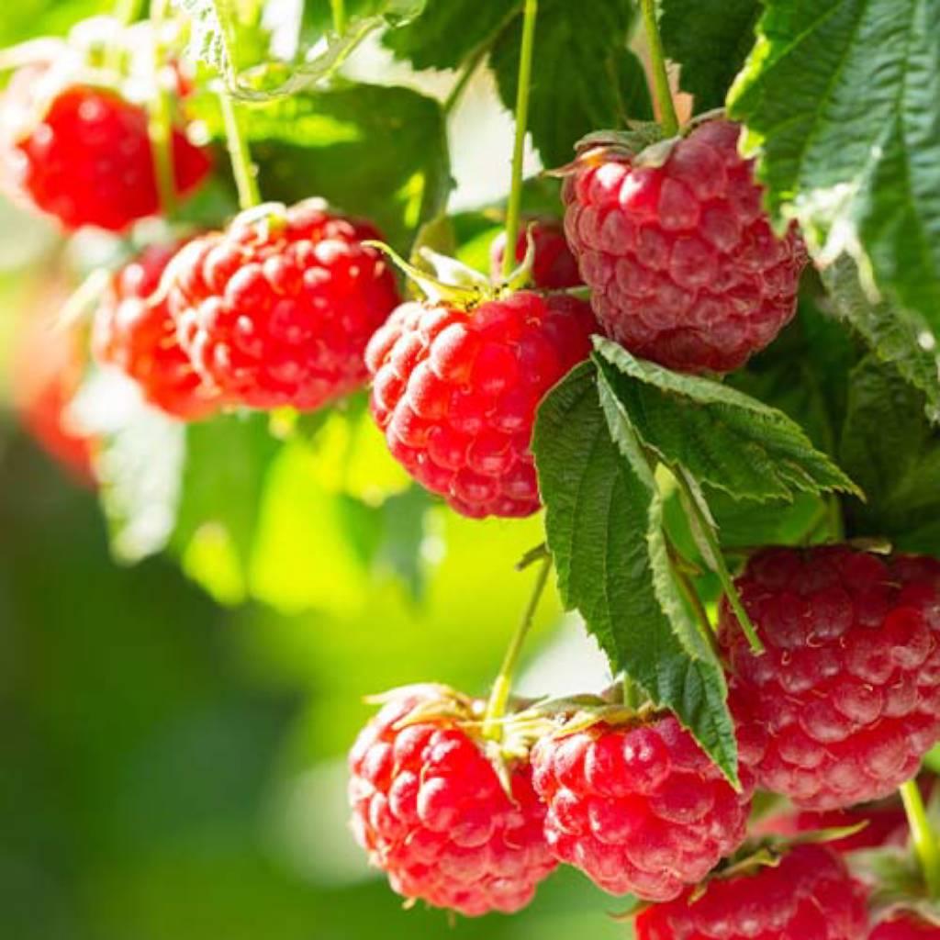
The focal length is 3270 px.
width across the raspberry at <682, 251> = 0.02 m.
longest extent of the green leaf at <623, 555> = 0.04 m.
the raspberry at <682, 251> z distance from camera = 0.29 m.
